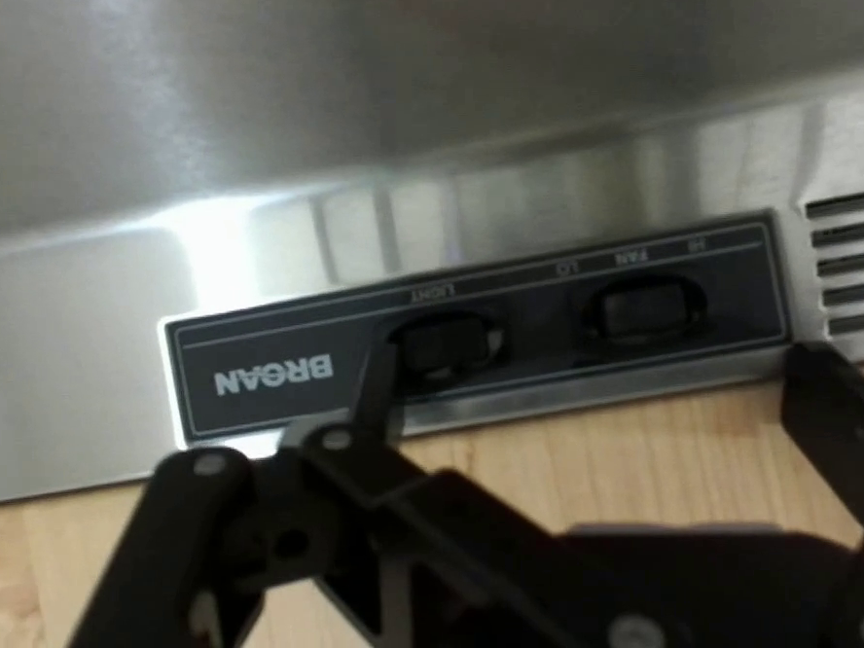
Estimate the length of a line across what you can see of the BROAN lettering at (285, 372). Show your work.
Physical span ≈ 2.9 cm
Endpoints: (215, 384), (332, 365)
Span in the image = √((332 − 215)² + (384 − 365)²) = 119 px
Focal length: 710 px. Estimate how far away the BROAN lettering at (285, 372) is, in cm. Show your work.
Depth = focal length × physical span / span in the image = 710 × 2.9 / 119 = 17.3 cm
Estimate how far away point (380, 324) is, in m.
0.17
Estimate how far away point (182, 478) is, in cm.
10.3
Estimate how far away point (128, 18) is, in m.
0.12
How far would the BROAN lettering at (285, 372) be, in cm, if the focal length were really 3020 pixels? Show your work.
Depth = focal length × physical span / span in the image = 3020 × 2.9 / 119 = 73.6 cm
